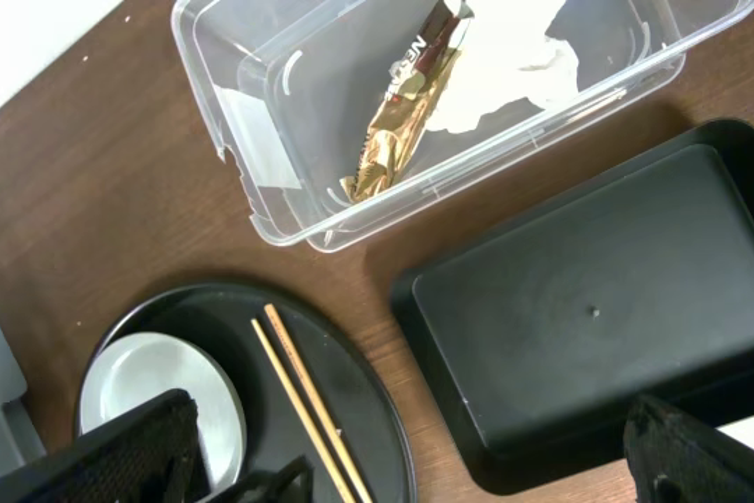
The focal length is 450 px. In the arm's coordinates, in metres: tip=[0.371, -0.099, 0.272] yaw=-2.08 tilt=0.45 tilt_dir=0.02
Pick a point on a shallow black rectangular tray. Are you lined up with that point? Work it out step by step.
Shallow black rectangular tray: pixel (652, 288)
Going straight down, the gripper lands at: (491, 281)
Error right in the picture ≈ 0.119 m
Error up in the picture ≈ -0.001 m
Picture right, in the arm's axes = (cos(yaw), sin(yaw)) = (cos(-2.08), sin(-2.08)) = (-0.487, -0.873)
Picture up, in the arm's axes = (-sin(yaw), cos(yaw)) = (0.873, -0.487)
Move = error right × picture right + error up × picture up = 0.119 × (-0.487, -0.873) + (-0.001) × (0.873, -0.487) = (-0.059, -0.103) m
Target = tip + move = (0.371, -0.099) + (-0.059, -0.103) = (0.312, -0.202) m
Length of the move = √((-0.059)² + (-0.103)²) = 0.119 m
Lined up (within 0.02 m)? 0.119 ≥ 0.02, so no
